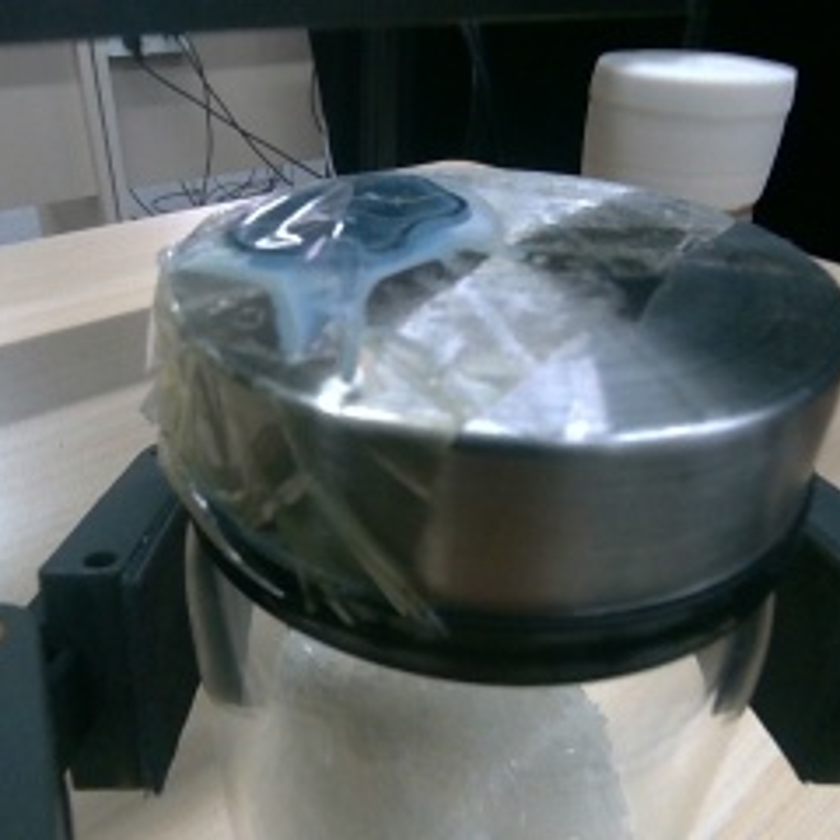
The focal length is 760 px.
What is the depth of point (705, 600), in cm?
6.4
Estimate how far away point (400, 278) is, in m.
0.073
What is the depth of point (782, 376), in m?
0.061
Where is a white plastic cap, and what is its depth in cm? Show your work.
Position in the image: (687, 110)
Endpoints: (592, 96), (775, 142)
Size in pixels = sqrt((775 - 592)**2 + (142 - 96)**2) = 189 px
Actual size ~ 8.0 cm
Distance = focal length * actual size / size in pixels = 760 * 8.0 / 189 = 32.2 cm
